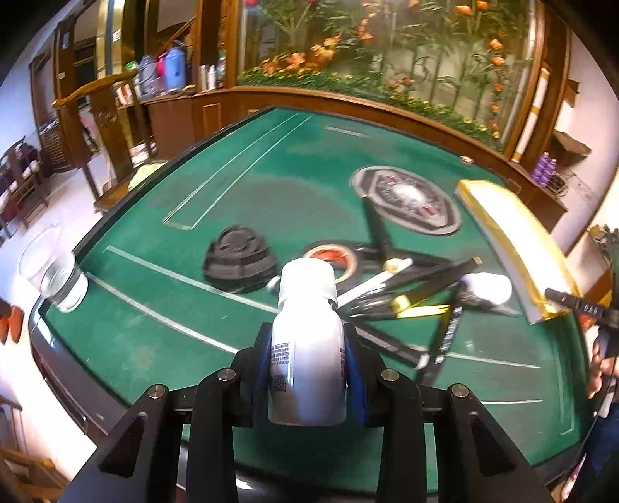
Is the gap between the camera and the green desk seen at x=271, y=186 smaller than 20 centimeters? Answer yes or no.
No.

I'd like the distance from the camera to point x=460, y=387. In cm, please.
6.3 centimeters.

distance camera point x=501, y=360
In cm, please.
17.2 centimeters.

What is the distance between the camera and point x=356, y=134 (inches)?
20.7 inches.

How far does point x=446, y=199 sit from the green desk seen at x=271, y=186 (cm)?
30.6 centimeters.

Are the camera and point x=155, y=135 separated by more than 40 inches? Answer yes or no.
Yes.

